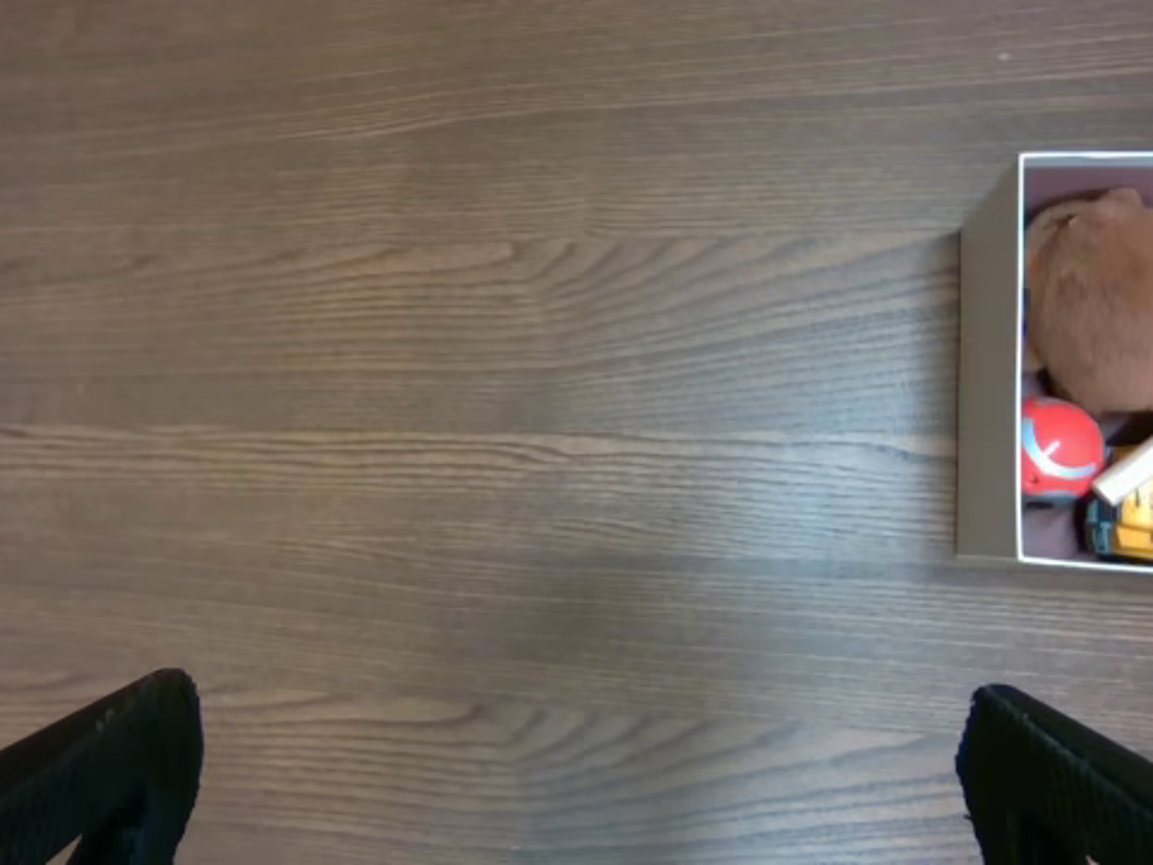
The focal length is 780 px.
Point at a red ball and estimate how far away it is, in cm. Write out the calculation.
Position in the image: (1060, 443)
Edges: (1062, 402), (1062, 500)
Apparent size = 500 − 402 = 98 px
Real size ≈ 4.8 cm
Distance = focal length × real size ÷ apparent size = 780 × 4.8 ÷ 98 = 38.2 cm
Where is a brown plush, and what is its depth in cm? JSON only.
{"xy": [1130, 291], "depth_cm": 35.7}
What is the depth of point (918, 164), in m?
0.461
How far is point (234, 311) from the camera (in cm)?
52.1
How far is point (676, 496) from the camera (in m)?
0.458
